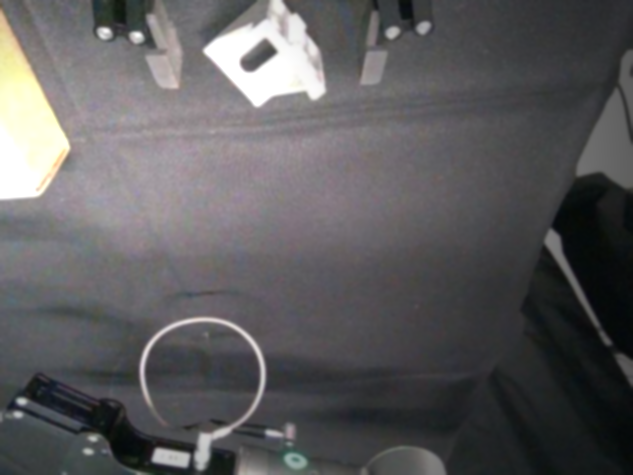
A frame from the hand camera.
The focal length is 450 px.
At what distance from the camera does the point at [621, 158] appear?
~1.085 metres
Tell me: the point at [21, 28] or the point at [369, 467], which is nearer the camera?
the point at [21, 28]
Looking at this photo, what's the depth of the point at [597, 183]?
~1.040 metres
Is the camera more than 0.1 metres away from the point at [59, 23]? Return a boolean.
true
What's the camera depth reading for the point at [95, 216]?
~0.262 metres
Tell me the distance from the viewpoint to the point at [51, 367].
~0.379 metres
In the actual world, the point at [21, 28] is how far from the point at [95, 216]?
~0.110 metres
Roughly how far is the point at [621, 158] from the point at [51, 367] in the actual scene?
~1.237 metres
